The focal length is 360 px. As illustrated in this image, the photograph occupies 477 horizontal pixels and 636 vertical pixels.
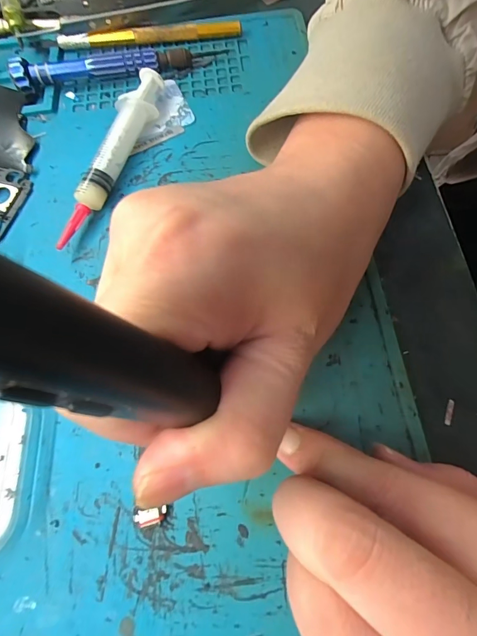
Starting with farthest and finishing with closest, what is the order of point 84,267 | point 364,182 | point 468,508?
1. point 84,267
2. point 364,182
3. point 468,508

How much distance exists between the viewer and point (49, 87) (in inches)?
8.46

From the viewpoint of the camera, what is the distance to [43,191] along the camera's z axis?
199mm

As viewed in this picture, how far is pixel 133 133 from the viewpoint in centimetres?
19.3

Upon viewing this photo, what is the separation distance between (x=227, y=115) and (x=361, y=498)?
0.200 meters

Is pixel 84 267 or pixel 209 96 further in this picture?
pixel 209 96

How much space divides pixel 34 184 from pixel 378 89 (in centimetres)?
17.8

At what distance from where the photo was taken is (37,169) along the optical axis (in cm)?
20.3

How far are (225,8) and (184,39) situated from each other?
0.130 feet

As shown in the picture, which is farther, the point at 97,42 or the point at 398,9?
the point at 97,42

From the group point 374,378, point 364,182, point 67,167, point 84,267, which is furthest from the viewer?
point 67,167

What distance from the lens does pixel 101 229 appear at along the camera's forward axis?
0.614 feet

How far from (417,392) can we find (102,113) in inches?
8.94

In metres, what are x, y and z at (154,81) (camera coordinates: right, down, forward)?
(-0.048, -0.136, 0.203)

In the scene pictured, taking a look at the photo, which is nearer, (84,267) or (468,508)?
(468,508)

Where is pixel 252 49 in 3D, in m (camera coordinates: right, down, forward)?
(0.009, -0.172, 0.221)

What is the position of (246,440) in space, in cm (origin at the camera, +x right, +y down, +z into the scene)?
(0.2, 2.9, 8.9)

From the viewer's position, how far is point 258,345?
3.97 inches

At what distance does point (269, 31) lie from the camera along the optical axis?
0.734 ft

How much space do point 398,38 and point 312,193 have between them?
0.286ft

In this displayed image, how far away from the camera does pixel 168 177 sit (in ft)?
0.638

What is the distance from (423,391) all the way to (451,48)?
0.147 meters

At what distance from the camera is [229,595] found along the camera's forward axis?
135mm
